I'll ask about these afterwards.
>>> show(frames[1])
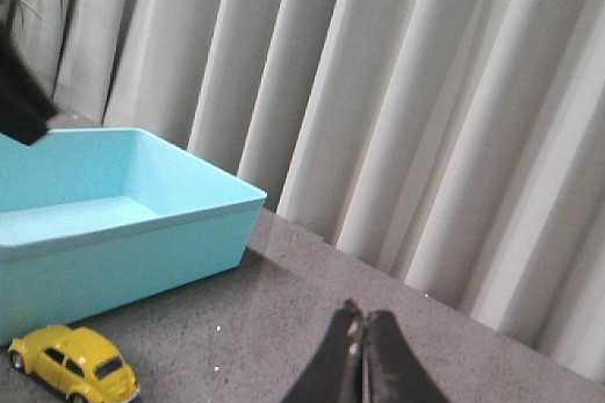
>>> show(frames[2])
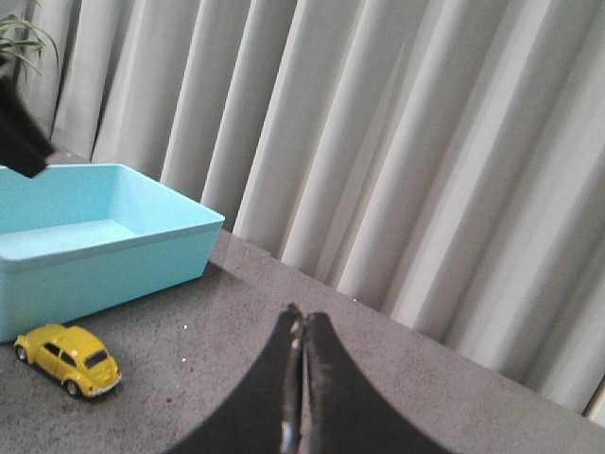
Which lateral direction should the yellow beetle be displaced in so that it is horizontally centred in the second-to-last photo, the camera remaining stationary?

Right

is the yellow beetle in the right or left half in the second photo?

Left

